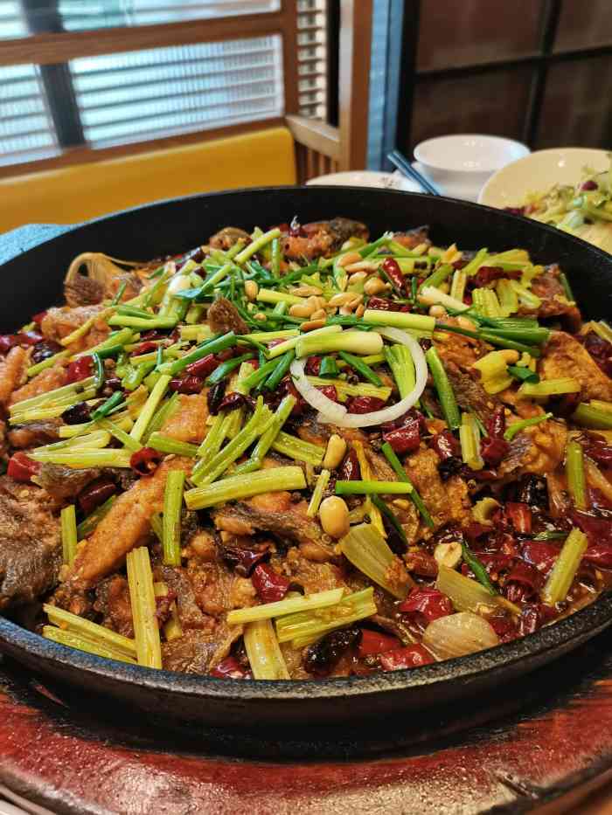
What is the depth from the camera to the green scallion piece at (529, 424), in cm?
26.6
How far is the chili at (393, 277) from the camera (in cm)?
33.6
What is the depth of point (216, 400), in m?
0.28
